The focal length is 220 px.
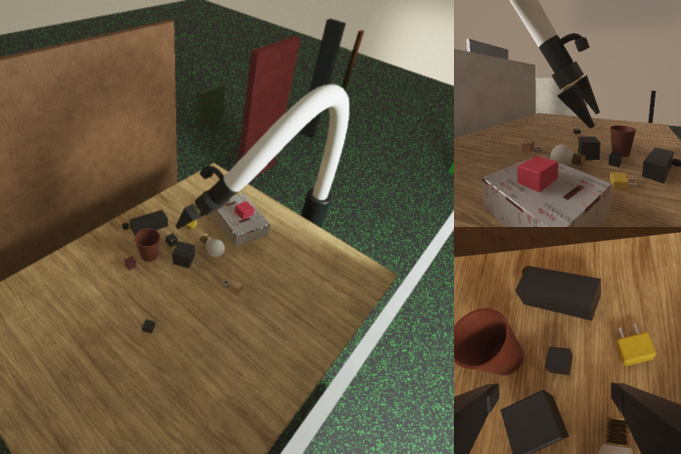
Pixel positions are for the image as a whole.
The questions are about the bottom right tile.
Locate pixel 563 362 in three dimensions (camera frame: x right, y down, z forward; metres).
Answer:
(-0.005, 0.026, 0.256)

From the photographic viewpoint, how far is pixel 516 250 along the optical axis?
26.62 inches

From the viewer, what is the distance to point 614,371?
271mm

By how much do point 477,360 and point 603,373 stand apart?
16.0 centimetres

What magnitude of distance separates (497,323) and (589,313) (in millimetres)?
117

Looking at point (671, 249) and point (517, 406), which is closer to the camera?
point (517, 406)

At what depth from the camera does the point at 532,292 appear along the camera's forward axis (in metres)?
0.29

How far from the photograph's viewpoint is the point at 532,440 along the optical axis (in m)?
0.21

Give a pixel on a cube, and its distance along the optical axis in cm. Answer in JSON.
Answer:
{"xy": [559, 361], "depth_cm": 25.8}

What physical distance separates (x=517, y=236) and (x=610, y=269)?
41.8 centimetres

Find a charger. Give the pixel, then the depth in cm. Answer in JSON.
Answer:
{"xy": [635, 347], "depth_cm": 25.8}

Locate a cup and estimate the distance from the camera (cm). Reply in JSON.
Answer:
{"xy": [485, 343], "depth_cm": 28.5}

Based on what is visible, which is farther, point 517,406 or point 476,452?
point 476,452

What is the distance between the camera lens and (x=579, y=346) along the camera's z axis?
0.29m

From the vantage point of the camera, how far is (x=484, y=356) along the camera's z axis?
28.5 cm

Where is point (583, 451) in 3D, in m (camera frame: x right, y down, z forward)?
(0.018, 0.125, 0.242)

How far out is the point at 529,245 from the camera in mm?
659

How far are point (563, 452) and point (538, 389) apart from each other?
0.254 feet

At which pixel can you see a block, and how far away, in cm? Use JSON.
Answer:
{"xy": [560, 292], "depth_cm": 28.2}

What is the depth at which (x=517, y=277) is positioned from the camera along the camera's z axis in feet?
1.15
